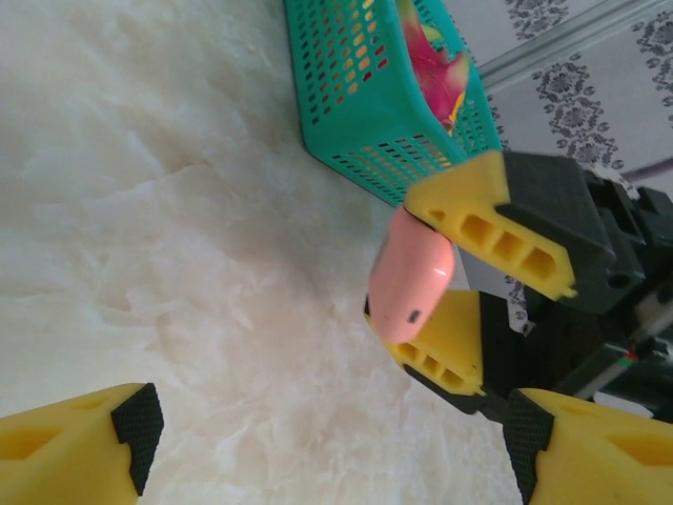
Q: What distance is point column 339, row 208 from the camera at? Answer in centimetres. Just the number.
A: 34.6
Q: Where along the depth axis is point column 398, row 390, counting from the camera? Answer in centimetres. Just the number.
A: 33.8
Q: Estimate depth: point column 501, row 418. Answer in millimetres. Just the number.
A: 187
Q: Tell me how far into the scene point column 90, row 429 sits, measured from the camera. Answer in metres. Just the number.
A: 0.069
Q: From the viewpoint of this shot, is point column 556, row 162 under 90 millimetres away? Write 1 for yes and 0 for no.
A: 0
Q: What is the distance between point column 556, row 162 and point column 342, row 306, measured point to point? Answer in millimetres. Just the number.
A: 185
